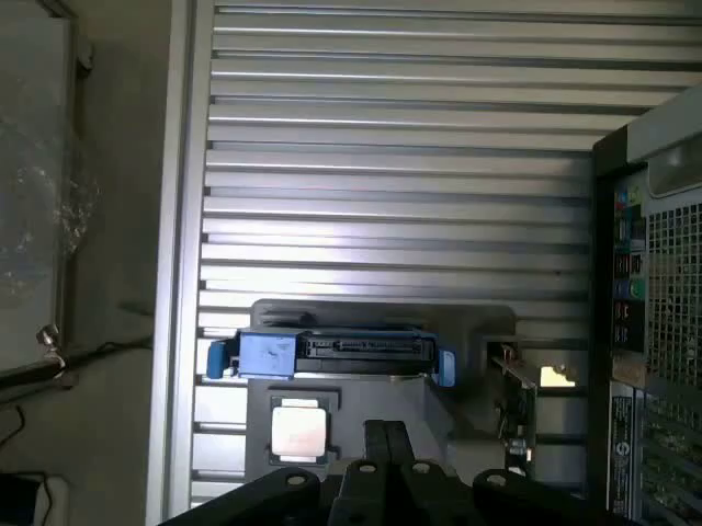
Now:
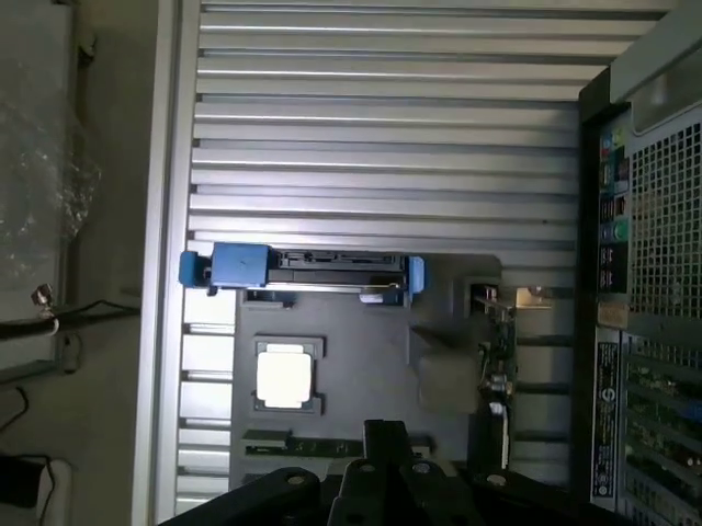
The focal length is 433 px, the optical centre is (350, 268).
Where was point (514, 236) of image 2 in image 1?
[528, 286]
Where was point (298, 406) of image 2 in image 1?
[313, 460]
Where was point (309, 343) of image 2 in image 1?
[324, 397]
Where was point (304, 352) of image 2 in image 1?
[319, 406]
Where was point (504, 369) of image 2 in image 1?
[522, 434]
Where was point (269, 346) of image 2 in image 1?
[283, 401]
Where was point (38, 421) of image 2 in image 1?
[35, 438]
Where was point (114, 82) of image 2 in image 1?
[112, 96]
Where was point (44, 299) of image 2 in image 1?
[50, 340]
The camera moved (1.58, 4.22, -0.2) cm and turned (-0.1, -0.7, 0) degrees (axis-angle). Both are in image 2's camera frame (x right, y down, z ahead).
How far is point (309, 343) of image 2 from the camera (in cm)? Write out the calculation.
Match in image 1: (324, 397)
Lens distortion: small
With the camera's turn undone = (324, 397) rotated by (0.1, 0.7, 0) degrees = (329, 396)
Disparity in y = 396 - 343 = 53 px
Pixels from centre = 396 - 268 = 128 px
Depth = (focal length * move down - pixels from centre * move ahead) / disparity = (433 * 4.22 - 128 * (-0.2)) / 53 = (1827.26 - (-25.6)) / 53 = 1852.86 / 53 = 35.0 cm
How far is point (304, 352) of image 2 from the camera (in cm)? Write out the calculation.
Match in image 1: (319, 406)
Lens distortion: small
With the camera's turn undone = (319, 406) rotated by (0.1, 0.7, 0) degrees = (324, 405)
Disparity in y = 405 - 352 = 53 px
Pixels from centre = 405 - 268 = 137 px
Depth = (focal length * move down - pixels from centre * move ahead) / disparity = (433 * 4.22 - 137 * (-0.2)) / 53 = (1827.26 - (-27.4)) / 53 = 1854.66 / 53 = 35.0 cm
